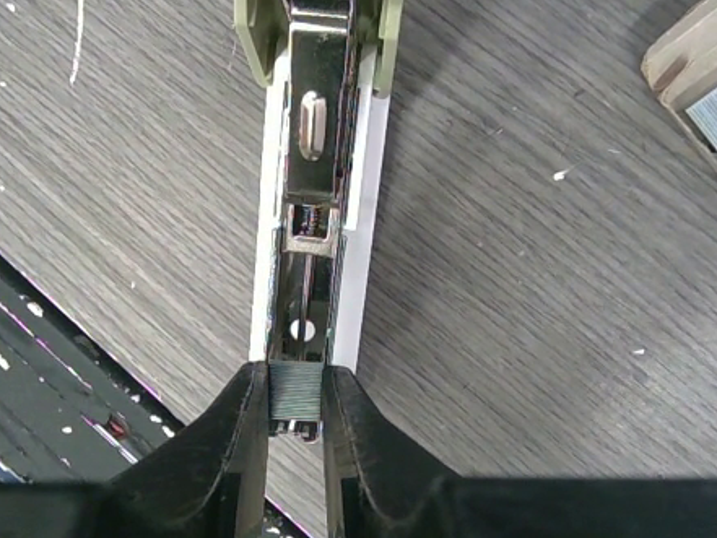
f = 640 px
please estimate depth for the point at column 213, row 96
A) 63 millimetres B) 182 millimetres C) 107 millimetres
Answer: B)
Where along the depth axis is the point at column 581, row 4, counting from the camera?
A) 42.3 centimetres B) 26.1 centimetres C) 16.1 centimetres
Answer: C)
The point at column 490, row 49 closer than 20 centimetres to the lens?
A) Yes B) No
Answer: A)
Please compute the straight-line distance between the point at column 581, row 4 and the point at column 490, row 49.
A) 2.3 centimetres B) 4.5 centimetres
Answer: A)
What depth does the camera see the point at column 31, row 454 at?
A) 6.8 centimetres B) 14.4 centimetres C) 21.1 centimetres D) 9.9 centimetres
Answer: C)
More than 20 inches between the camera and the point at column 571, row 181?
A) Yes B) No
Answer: B)
